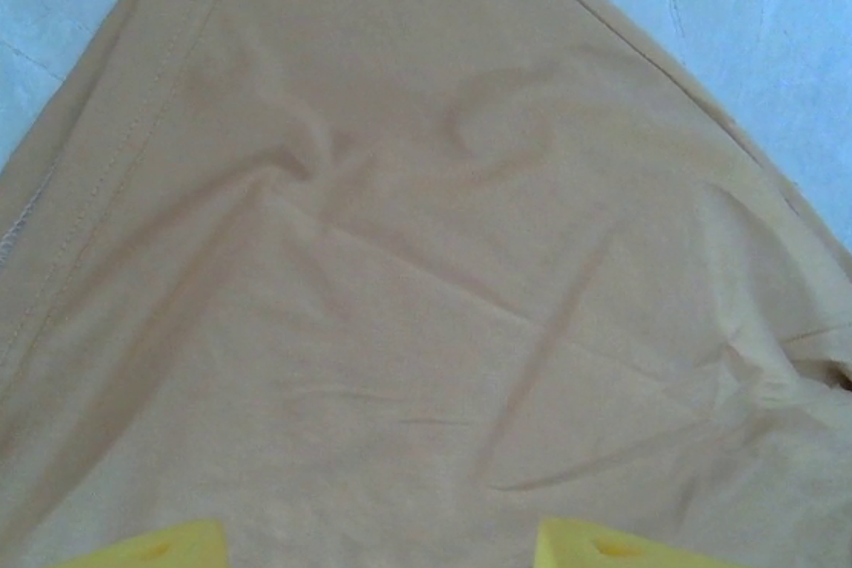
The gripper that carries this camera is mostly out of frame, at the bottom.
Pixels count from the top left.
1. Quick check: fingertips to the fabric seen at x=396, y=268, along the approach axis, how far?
approximately 136 mm
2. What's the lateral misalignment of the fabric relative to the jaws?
right by 7 mm
